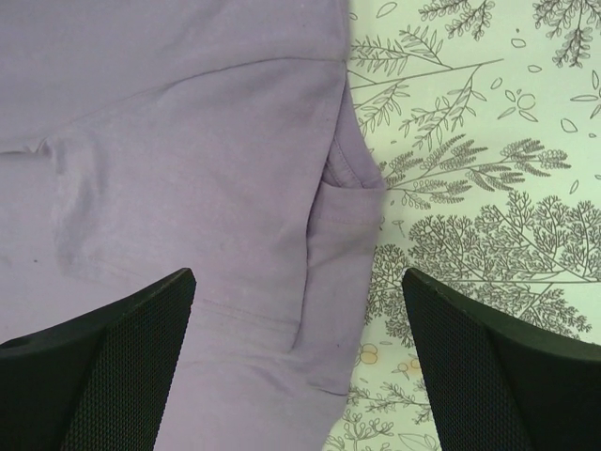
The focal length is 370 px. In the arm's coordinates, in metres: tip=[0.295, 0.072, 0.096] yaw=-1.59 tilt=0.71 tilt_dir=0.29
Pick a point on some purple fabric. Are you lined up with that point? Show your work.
Purple fabric: pixel (222, 163)
Where the gripper would land if lowered straight down: (333, 234)
Error right in the image: about -0.074 m
Error up in the image: about 0.043 m
Image right, in the arm's axes = (cos(yaw), sin(yaw)) = (cos(-1.59), sin(-1.59)) = (-0.019, -1.000)
Image up, in the arm's axes = (-sin(yaw), cos(yaw)) = (1.000, -0.019)
Move = error right * image right + error up * image up = -0.074 * (-0.019, -1.000) + 0.043 * (1.000, -0.019) = (0.044, 0.073) m
Target = tip + move = (0.295, 0.072) + (0.044, 0.073) = (0.339, 0.145) m
Length of the move = sqrt(0.044^2 + 0.073^2) = 0.085 m
Lined up (within 0.02 m)? 0.085 >= 0.02, so no
